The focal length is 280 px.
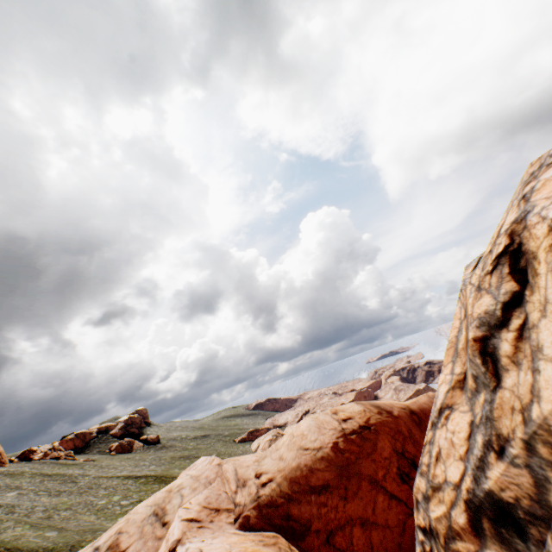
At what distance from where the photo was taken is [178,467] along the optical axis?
2485 inches

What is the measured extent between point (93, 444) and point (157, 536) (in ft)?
291

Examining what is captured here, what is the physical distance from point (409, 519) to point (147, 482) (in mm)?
56041

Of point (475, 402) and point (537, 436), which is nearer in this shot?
point (537, 436)

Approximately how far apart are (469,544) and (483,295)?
5943mm

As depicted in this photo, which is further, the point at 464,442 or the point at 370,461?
the point at 370,461

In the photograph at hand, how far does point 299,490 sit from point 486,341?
1035 cm

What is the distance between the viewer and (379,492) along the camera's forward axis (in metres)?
12.1

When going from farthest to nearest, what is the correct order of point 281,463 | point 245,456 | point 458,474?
1. point 245,456
2. point 281,463
3. point 458,474

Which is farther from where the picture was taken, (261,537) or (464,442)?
(261,537)

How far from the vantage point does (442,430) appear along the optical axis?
8203 millimetres

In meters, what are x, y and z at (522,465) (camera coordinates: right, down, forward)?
(4.99, 3.84, 5.60)

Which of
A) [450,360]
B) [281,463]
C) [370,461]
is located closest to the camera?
[450,360]

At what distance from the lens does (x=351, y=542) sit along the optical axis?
11.3 meters

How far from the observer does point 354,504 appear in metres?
11.9

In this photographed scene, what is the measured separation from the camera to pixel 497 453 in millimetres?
6105

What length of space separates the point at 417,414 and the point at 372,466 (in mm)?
4548

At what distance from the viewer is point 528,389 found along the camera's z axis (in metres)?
5.85

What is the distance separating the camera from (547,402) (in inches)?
208

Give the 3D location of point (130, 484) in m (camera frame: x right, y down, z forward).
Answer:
(-26.10, 37.40, 49.56)

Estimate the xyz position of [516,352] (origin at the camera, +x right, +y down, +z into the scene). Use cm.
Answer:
(561, 178, 644)

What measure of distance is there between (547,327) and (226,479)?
1573cm

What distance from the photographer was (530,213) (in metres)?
6.77
